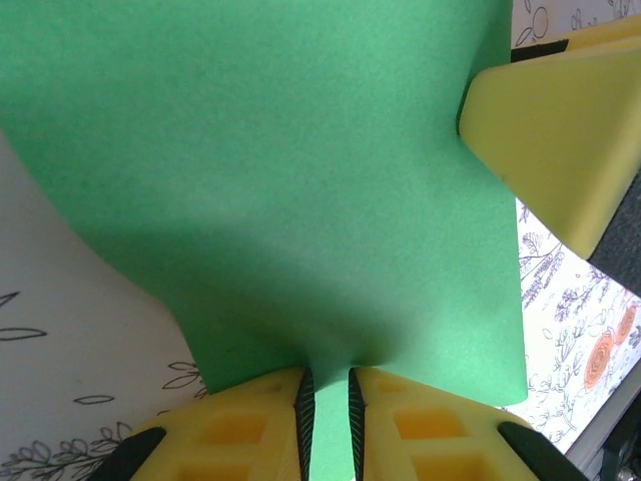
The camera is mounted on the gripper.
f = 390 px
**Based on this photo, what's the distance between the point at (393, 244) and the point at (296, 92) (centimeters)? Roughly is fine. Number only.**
4

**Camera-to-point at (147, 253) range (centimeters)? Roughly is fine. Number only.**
7

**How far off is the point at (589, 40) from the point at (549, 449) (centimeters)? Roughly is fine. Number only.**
9

